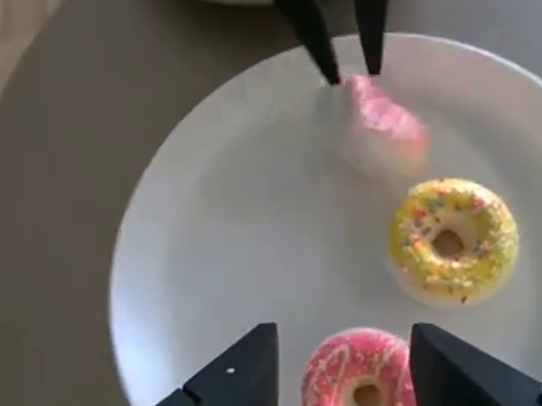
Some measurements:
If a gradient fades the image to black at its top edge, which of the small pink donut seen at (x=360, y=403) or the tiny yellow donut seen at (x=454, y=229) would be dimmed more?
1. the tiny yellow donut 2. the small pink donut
1
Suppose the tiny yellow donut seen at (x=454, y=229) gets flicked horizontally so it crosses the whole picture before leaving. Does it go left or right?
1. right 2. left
2
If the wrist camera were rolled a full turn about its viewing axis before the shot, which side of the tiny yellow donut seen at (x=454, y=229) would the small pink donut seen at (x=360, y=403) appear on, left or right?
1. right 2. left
2
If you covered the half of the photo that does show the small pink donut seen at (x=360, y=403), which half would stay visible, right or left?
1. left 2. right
1
